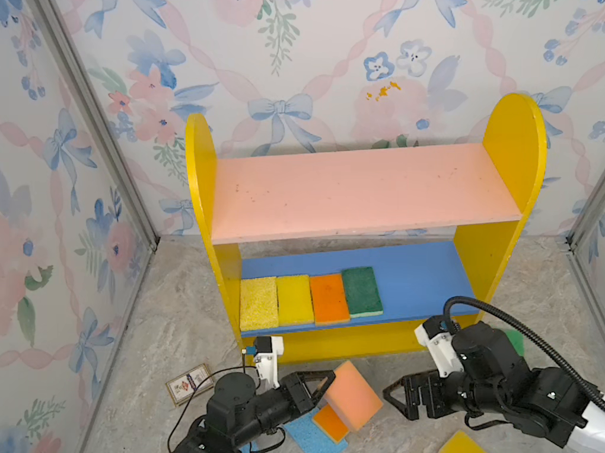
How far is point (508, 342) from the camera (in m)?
0.562
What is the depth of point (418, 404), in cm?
65.3
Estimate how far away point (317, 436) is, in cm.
86.9
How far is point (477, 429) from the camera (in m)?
0.614
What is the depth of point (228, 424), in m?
0.602
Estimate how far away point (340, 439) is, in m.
0.853
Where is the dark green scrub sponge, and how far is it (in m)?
(363, 300), 0.898 m
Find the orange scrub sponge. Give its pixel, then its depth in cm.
(329, 298), 90.8 cm
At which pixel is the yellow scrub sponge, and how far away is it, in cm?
(294, 298), 90.1 cm
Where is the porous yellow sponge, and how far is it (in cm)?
(258, 296), 90.8 cm
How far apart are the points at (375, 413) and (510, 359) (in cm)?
28.0
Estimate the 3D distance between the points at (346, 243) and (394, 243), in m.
0.135
